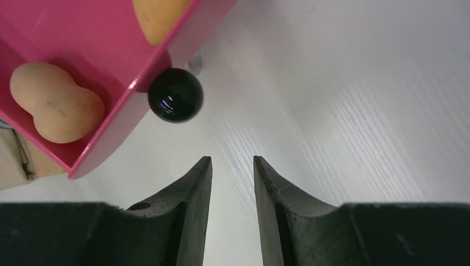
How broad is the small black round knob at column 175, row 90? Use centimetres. 2.8 centimetres.
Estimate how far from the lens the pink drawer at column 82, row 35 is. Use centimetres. 14.8 centimetres.
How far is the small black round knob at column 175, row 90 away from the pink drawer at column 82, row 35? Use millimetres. 82 millimetres.
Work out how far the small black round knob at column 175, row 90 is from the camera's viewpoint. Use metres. 0.119 metres.
